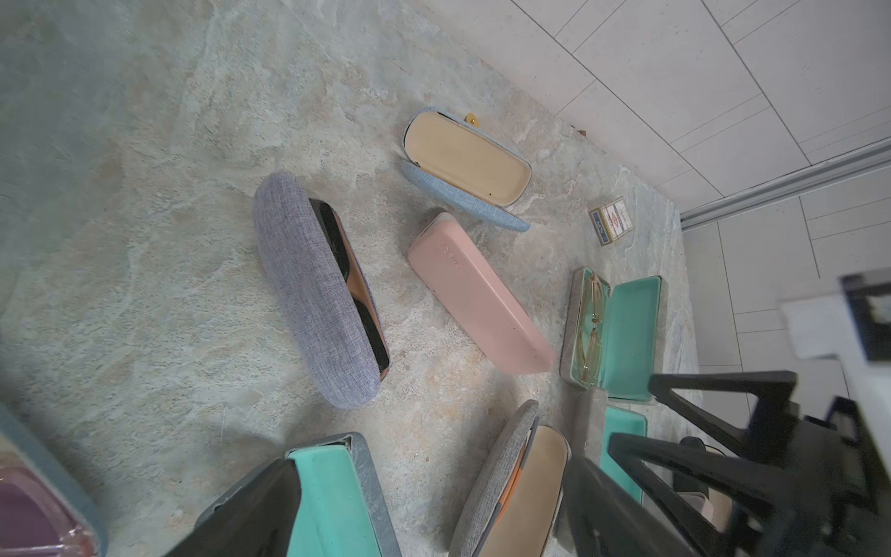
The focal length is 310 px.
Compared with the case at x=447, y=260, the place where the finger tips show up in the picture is lower.
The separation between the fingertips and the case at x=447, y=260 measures 19.9cm.
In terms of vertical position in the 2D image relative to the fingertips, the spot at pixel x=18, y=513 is further down.
